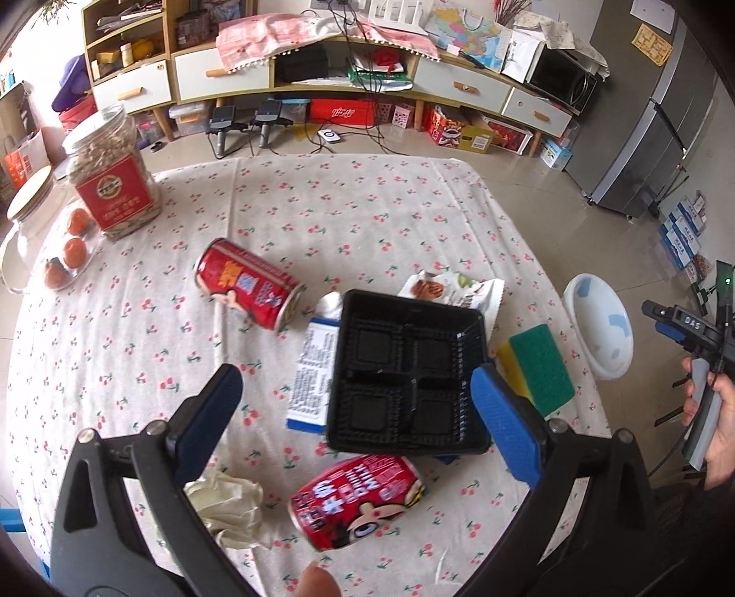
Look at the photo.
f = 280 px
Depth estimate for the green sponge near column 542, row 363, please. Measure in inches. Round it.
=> 9
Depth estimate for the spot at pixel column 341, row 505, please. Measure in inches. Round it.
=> 5
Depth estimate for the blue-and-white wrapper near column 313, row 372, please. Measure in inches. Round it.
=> 8
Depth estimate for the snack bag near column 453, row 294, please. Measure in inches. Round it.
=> 11
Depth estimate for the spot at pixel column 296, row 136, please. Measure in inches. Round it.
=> 38
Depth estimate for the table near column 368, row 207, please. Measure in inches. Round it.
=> 13
